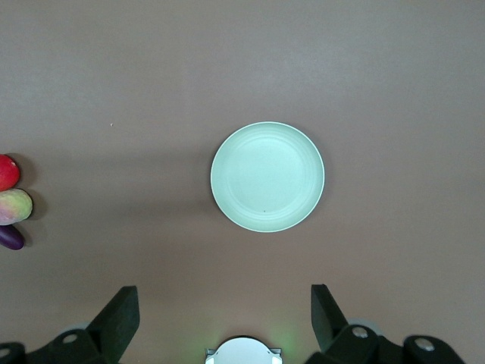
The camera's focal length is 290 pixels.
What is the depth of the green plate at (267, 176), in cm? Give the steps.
Physical size ≈ 22.7 cm
Edges: (210, 177), (324, 177)
Size in the image = 324 − 210 = 114 px
Distance from the camera = focal length × physical size / size in the image = 290 × 22.7 / 114 = 57.7 cm
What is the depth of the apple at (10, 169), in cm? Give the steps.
Physical size ≈ 6.3 cm
Edges: (10, 157), (10, 188)
Size in the image = 188 − 157 = 31 px
Distance from the camera = focal length × physical size / size in the image = 290 × 6.3 / 31 = 58.9 cm
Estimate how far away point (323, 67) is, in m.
0.548
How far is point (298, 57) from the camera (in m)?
0.545
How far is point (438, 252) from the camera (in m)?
0.639
